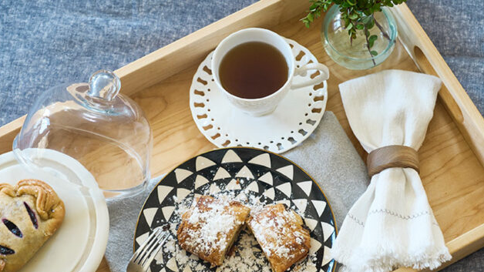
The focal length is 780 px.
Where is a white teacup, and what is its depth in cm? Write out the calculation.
Position in the image: (292, 69)
Opposite edges: (213, 55), (324, 80)
Size in the image = √((324 - 213)² + (80 - 55)²) = 114 px
Physical size ≈ 11.9 cm
Distance from the camera = focal length × physical size / size in the image = 780 × 11.9 / 114 = 81.4 cm
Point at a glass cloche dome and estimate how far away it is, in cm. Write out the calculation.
Position in the image: (90, 135)
Opposite edges: (28, 113), (149, 155)
Size in the image = √((149 - 28)² + (155 - 113)²) = 128 px
Physical size ≈ 13.6 cm
Distance from the camera = focal length × physical size / size in the image = 780 × 13.6 / 128 = 82.9 cm
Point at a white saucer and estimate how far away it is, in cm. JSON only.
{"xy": [54, 254], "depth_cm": 78.9}
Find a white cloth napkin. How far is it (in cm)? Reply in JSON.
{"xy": [390, 190], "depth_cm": 80.3}
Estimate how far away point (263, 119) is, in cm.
85.8
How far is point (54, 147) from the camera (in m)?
0.830
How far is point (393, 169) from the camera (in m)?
0.811
